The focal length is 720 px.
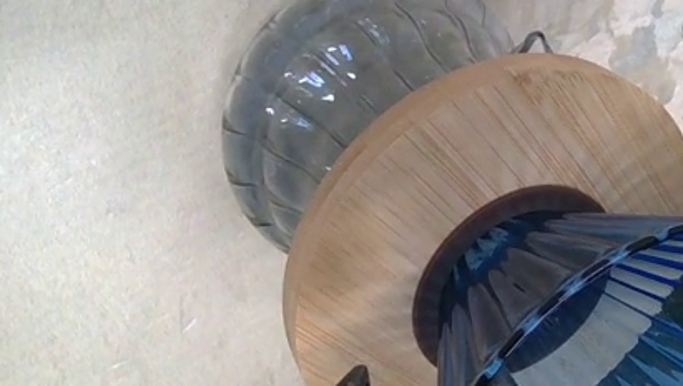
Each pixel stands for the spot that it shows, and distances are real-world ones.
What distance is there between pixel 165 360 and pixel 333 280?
0.498 ft

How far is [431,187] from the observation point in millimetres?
160

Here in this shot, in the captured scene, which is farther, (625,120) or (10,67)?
(10,67)

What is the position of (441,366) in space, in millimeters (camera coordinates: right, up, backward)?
(23, -40, -161)

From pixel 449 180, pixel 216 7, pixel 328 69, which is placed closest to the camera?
pixel 449 180

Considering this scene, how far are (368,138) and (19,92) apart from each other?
0.411 feet

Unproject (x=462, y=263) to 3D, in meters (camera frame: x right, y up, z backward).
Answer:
(0.029, -0.017, -0.169)

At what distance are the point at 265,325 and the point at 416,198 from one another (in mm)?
157

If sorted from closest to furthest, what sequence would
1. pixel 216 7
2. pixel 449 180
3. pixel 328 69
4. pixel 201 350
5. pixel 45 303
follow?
1. pixel 449 180
2. pixel 328 69
3. pixel 216 7
4. pixel 45 303
5. pixel 201 350

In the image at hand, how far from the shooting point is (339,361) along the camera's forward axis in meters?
0.174

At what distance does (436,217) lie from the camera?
0.539ft

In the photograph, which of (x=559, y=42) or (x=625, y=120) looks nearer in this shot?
(x=625, y=120)

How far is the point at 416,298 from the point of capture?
173mm

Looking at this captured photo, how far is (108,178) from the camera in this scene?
0.252m

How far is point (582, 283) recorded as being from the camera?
12.4 cm

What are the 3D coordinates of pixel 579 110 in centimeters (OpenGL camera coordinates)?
(5.6, 2.0, -16.3)

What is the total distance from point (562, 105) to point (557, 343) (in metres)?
0.066

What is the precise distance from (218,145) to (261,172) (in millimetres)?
28

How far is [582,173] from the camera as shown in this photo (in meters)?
0.172

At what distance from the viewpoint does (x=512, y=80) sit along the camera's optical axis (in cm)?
15.5

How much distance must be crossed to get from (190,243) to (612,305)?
0.514ft

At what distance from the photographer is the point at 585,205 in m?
0.177
